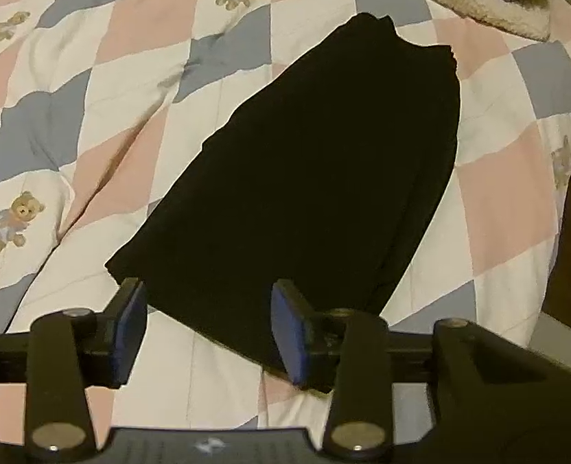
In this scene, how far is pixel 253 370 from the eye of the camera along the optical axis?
42.7 cm

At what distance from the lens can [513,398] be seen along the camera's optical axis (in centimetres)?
7.2

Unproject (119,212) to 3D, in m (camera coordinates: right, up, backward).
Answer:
(-0.171, 0.018, -0.508)

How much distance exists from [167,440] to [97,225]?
46.9 cm

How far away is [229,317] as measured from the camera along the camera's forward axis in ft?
1.435

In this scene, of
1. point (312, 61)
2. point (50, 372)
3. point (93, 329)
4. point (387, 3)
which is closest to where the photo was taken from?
point (50, 372)

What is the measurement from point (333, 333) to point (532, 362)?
41mm

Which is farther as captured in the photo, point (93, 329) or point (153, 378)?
point (153, 378)

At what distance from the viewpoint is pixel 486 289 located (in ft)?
1.515

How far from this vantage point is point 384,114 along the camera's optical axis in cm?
54.5

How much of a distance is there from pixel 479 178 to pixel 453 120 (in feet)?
0.236

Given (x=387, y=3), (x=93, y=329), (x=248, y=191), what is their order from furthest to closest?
(x=387, y=3)
(x=248, y=191)
(x=93, y=329)

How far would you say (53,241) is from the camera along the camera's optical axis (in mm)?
482

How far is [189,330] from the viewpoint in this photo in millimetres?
439

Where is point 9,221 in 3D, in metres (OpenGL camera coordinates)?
(-0.284, 0.005, -0.477)

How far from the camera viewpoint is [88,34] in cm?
63.0

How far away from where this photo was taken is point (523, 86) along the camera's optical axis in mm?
607

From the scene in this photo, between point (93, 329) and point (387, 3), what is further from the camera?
point (387, 3)

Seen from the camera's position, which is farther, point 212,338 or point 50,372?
point 212,338

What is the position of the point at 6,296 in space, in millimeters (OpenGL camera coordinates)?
(-268, -71, -445)

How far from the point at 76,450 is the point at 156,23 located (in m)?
0.693

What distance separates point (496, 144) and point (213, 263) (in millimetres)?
365

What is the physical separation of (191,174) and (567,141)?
1.569ft
